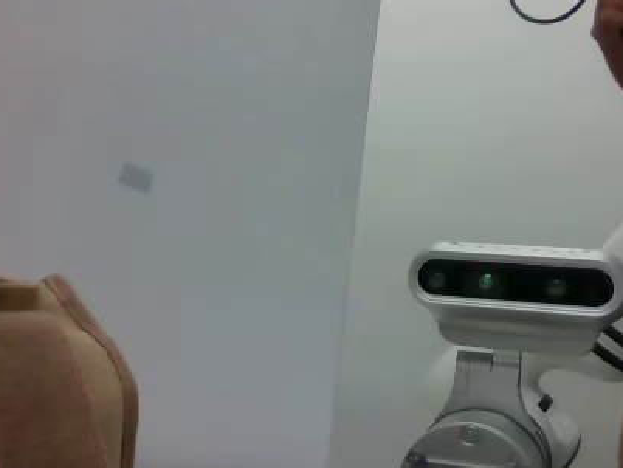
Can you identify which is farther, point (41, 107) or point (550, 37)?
point (550, 37)

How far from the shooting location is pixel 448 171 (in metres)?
1.689

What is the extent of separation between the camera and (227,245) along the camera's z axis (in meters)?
0.867

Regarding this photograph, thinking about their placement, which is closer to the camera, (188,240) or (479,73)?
(188,240)

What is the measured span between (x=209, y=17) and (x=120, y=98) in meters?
0.111

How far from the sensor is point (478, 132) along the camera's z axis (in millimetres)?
1683

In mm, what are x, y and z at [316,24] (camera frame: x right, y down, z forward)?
(5, -190, 850)

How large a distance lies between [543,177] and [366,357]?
0.446 metres

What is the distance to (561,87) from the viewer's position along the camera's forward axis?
5.488 feet

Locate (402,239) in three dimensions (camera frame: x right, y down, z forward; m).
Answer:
(0.162, 0.010, 1.700)

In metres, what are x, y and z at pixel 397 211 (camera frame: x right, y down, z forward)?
(0.154, -0.040, 1.699)

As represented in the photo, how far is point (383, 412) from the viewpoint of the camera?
170.9 centimetres

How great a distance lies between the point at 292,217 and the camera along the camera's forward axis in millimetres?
862

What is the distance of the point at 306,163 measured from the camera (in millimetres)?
858

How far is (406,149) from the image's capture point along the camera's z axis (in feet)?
5.554

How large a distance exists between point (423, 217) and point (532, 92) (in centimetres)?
28.9

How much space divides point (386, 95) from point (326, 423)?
0.925m

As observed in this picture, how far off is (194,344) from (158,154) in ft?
0.591

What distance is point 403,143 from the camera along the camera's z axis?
66.65 inches

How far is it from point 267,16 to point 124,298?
11.46 inches

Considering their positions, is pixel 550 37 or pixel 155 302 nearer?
pixel 155 302
